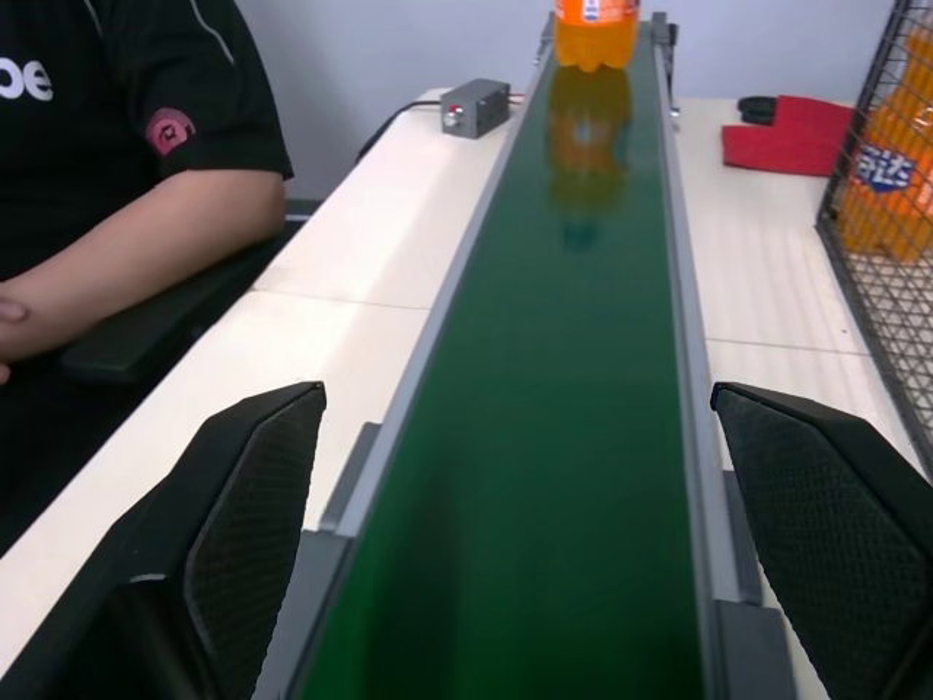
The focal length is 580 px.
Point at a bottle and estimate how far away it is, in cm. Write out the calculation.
Position in the image: (592, 34)
Opposite edges: (556, 36), (634, 36)
Size in pixels = 634 - 556 = 78 px
Actual size ≈ 5.8 cm
Distance from the camera = focal length · actual size / size in pixels = 580 · 5.8 / 78 = 43.1 cm
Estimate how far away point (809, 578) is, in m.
0.074
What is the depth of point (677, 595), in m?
0.123
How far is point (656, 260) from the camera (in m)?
0.228
